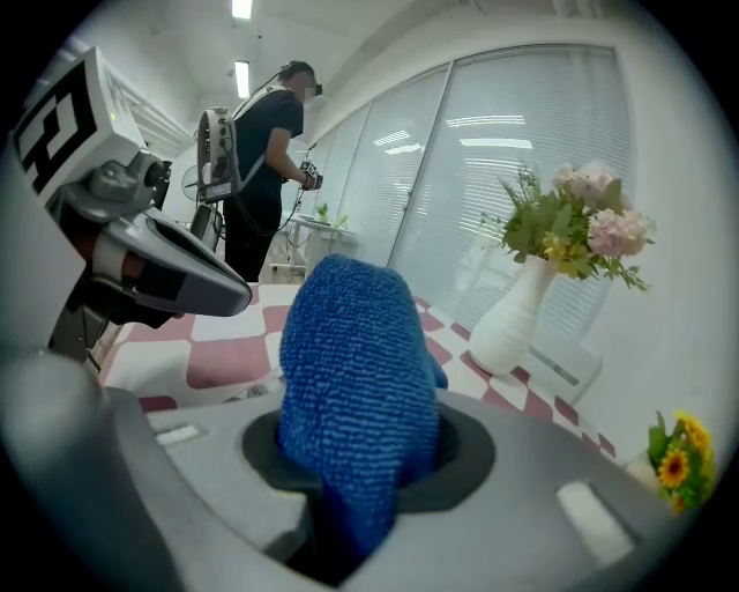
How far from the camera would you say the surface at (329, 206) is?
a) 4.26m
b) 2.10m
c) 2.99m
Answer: b
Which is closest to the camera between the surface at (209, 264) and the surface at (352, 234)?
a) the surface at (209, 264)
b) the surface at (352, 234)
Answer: a
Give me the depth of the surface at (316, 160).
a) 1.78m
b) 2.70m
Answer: b
